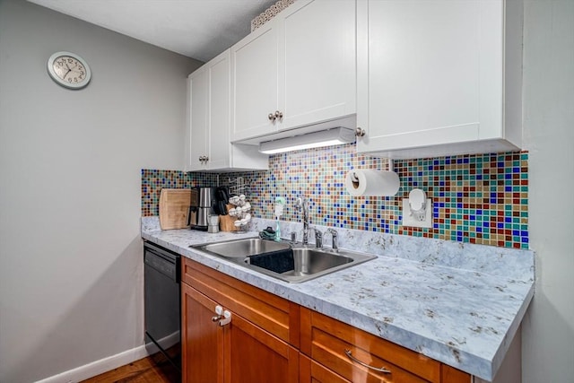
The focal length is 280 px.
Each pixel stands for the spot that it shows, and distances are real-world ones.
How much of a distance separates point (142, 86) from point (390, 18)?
74.4 inches

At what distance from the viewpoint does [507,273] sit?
1.04 meters

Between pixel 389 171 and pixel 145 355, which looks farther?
pixel 145 355

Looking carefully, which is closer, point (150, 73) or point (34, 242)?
point (34, 242)

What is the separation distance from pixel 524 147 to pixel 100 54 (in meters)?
2.50

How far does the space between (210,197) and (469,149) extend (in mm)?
1704

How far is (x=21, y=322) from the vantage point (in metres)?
1.71

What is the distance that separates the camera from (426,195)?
1.28m

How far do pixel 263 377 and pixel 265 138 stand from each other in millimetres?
1212

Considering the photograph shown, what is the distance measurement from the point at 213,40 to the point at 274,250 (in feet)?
5.37

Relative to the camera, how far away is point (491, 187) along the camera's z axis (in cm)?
110

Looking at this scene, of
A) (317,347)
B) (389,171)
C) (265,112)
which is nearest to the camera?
(317,347)

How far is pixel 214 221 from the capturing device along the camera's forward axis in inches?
83.5

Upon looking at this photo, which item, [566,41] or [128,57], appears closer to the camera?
[566,41]

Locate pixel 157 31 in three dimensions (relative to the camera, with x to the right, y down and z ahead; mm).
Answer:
(-927, -1142, 2031)

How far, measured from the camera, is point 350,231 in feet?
5.02

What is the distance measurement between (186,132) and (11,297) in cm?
155

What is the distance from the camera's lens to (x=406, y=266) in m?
1.19

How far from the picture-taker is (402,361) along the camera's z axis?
688 mm

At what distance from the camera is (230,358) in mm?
1249

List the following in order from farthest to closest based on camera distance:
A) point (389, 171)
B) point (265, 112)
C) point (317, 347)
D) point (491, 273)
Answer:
point (265, 112), point (389, 171), point (491, 273), point (317, 347)

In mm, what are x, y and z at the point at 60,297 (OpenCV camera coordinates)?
(-1462, 683, 1833)

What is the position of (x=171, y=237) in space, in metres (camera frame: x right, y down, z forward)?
(-0.78, 0.31, 1.93)
